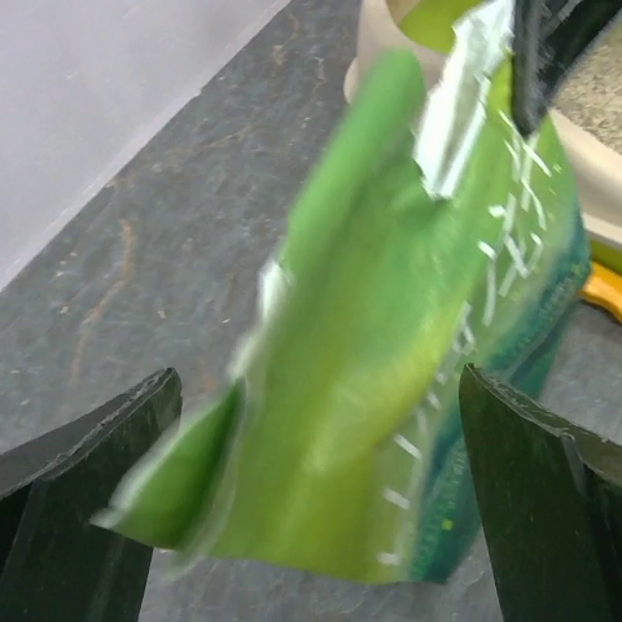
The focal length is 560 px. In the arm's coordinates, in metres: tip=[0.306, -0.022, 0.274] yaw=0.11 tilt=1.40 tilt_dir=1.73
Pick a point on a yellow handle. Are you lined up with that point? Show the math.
Yellow handle: at (610, 292)
Going straight down, the gripper lands at: (439, 528)
Gap right in the picture ≈ 0.137 m
Gap up in the picture ≈ 0.146 m
Picture right, in the arm's axes = (cos(yaw), sin(yaw)) = (cos(0.11), sin(0.11)) = (0.994, 0.110)
Picture up, in the arm's axes = (-sin(yaw), cos(yaw)) = (-0.110, 0.994)
Move = gap right · picture right + gap up · picture up = 0.137 · (0.994, 0.110) + 0.146 · (-0.110, 0.994) = (0.120, 0.160) m
Target = tip + move = (0.306, -0.022) + (0.120, 0.160) = (0.426, 0.138) m
Length of the move = √(0.120² + 0.160²) = 0.200 m
Lined up (within 0.02 m)? 0.200 ≥ 0.02, so no
